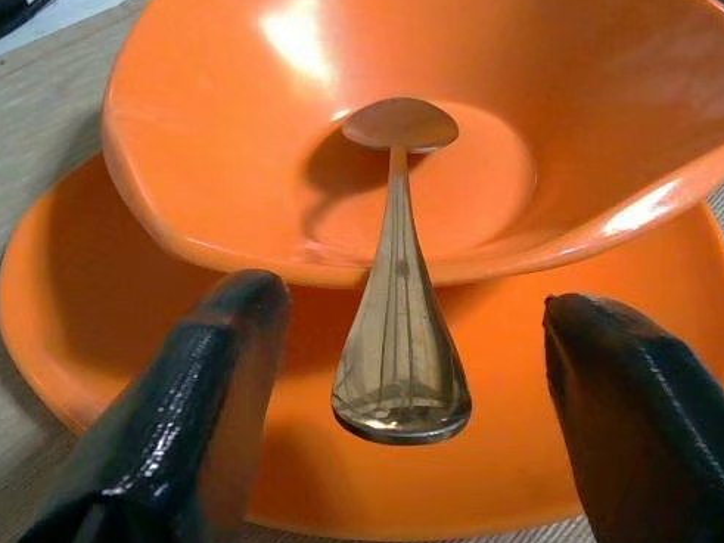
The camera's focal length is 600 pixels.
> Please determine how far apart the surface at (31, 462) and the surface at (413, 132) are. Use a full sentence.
distance from the surface at (31, 462) to the surface at (413, 132) is roughly 0.160m
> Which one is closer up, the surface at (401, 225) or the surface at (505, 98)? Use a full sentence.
In the depth comparison of the surface at (401, 225) and the surface at (505, 98), the closer one is the surface at (401, 225).
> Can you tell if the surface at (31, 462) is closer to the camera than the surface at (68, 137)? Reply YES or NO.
YES
